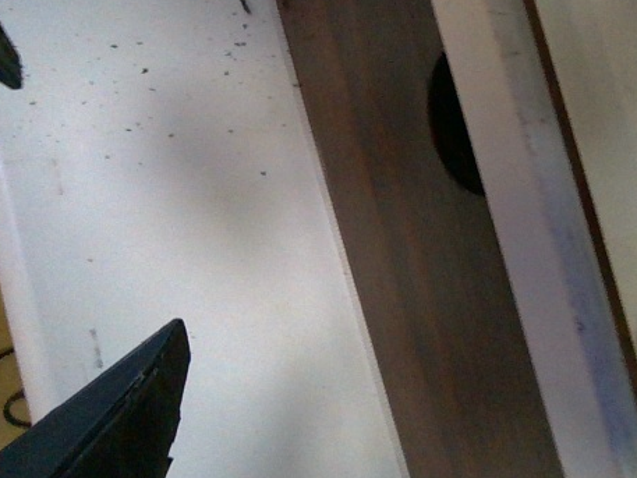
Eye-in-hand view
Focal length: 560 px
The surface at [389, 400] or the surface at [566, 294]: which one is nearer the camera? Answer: surface at [566, 294]
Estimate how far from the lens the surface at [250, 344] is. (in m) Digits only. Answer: 0.233
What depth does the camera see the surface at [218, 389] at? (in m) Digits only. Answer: 0.227
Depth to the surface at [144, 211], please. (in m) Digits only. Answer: 0.225
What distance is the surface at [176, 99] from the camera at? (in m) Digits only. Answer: 0.235
